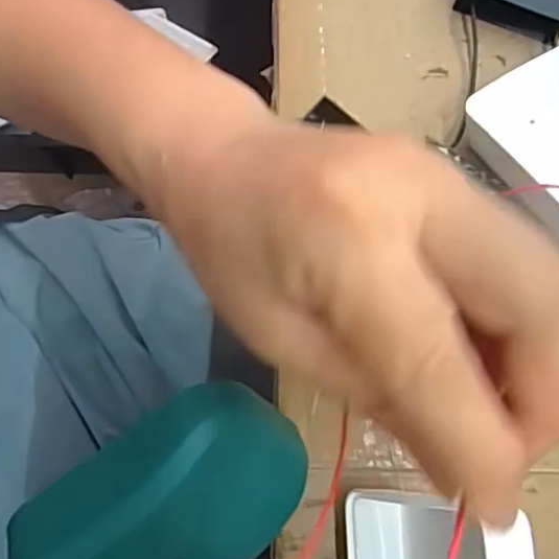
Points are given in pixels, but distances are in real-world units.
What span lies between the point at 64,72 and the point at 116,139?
0.036 metres

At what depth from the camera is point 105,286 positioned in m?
0.416

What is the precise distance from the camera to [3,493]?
13.16 inches

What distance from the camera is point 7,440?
33.5cm

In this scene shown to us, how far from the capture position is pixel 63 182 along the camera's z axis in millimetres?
580

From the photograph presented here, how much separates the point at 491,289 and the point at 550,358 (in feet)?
0.059

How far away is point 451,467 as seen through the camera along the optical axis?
130mm

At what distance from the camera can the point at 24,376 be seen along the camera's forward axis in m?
0.350

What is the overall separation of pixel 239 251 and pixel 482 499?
0.071 meters

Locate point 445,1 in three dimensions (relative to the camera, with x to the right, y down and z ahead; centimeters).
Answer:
(7.8, -13.1, 27.2)

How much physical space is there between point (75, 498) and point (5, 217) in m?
0.307

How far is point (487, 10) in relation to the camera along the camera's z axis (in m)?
0.265

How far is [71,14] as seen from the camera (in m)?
0.201

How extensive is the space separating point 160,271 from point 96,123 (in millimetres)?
248

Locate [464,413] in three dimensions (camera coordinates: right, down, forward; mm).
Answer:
(36, 25, 126)

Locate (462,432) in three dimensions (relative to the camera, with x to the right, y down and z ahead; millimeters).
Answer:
(36, 29, 126)

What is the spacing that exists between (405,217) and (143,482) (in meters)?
0.106

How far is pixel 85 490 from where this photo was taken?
0.184 metres
